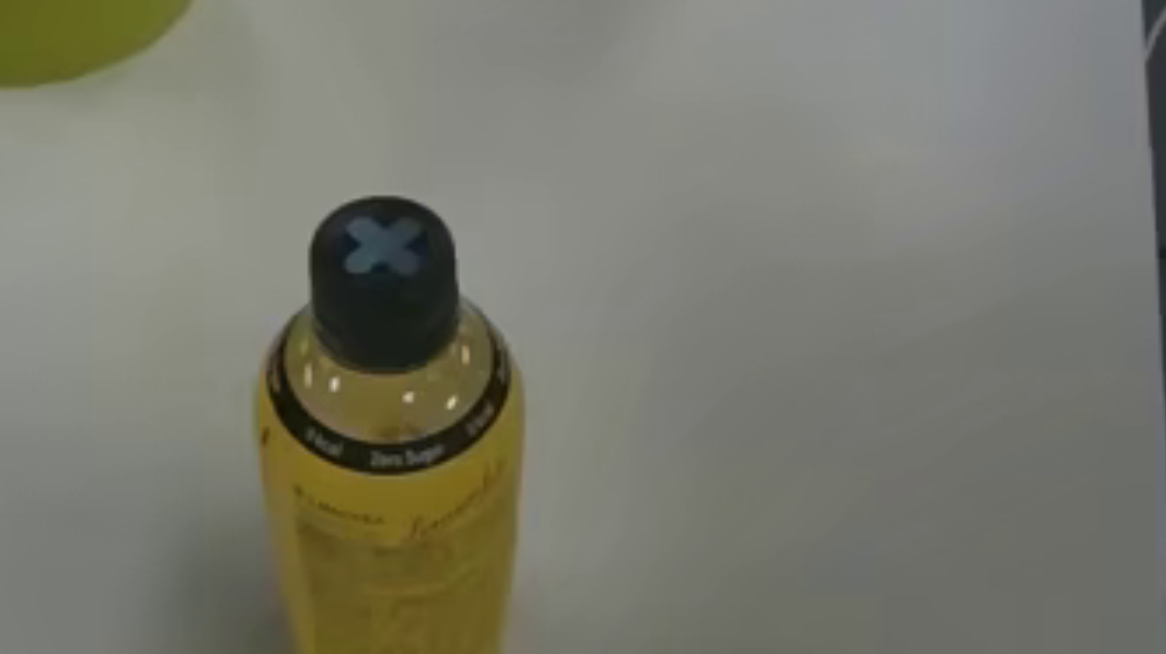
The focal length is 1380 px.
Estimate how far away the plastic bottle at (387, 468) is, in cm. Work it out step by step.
Physical span ≈ 6.0 cm
Endpoints: (260, 468), (519, 468)
Span in the image = 519 − 260 = 259 px
Distance from the camera = focal length × physical span ÷ span in the image = 1380 × 6.0 ÷ 259 = 32.0 cm
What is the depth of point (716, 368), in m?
0.526
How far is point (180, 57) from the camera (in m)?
0.594
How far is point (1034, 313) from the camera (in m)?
0.556
